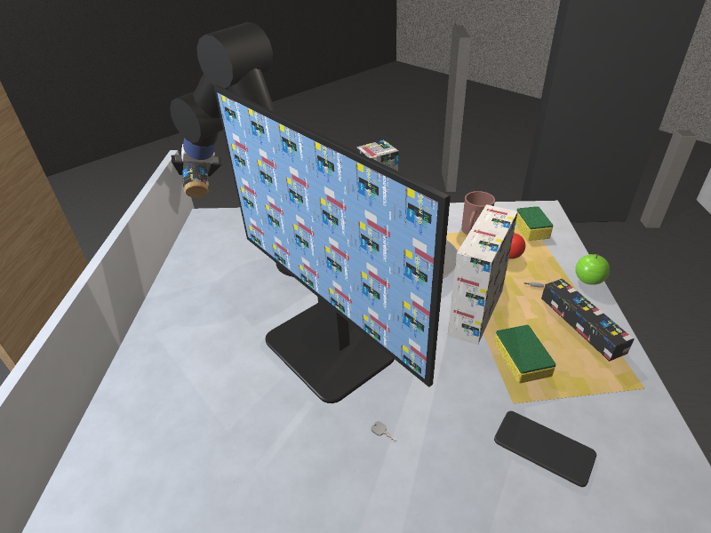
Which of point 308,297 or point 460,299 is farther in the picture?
point 308,297

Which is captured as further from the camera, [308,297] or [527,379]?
[308,297]

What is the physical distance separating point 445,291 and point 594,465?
1.425ft

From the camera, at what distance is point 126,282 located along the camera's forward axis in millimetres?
1003

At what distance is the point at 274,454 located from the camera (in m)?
0.778

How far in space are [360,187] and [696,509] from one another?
646 mm

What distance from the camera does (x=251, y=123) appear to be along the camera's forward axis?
77.9 centimetres

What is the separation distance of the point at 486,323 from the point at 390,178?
0.499m

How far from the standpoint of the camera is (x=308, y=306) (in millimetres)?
1043

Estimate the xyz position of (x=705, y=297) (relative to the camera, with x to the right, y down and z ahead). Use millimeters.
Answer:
(1512, 133, 2128)

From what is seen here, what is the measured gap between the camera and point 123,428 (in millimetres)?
826

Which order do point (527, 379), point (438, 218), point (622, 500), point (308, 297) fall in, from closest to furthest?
point (438, 218)
point (622, 500)
point (527, 379)
point (308, 297)

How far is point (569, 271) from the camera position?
109.8 cm

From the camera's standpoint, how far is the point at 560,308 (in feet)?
3.221

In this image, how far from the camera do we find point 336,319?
877mm

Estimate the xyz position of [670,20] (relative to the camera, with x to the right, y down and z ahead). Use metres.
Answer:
(1.275, -0.994, 1.991)

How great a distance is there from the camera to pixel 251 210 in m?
0.933

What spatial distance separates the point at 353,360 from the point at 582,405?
15.68 inches

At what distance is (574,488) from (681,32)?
2090 millimetres

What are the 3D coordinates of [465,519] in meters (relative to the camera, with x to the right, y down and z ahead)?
(0.154, 0.354, 0.689)

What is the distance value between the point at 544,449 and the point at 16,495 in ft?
2.525

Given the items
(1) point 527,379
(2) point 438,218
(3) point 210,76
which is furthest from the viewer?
(3) point 210,76

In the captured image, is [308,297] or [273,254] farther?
[308,297]
